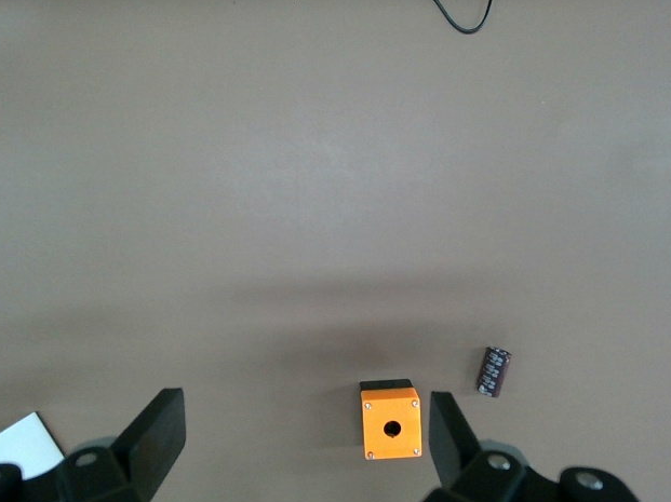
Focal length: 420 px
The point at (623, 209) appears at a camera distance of 0.563 m.
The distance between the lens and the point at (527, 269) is 0.569 m.
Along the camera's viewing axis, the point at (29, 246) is 0.562 m out.
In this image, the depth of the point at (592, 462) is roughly 0.594 m.
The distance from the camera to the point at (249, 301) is 0.570 m.
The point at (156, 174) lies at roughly 0.554 m from the camera.
